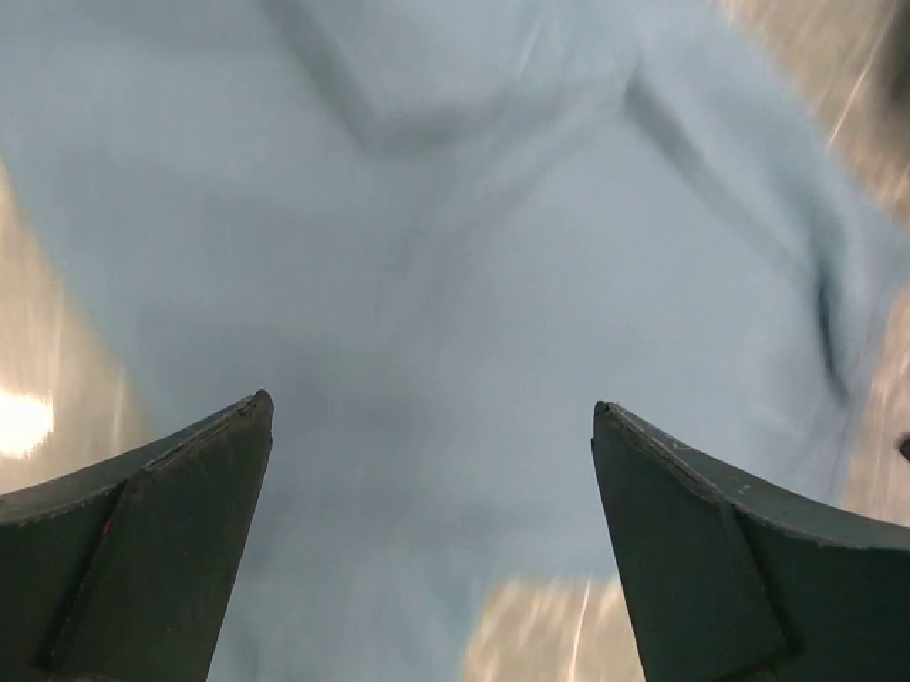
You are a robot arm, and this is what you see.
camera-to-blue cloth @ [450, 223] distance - 28.5 centimeters
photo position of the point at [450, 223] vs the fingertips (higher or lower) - higher
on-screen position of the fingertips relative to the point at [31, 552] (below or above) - above
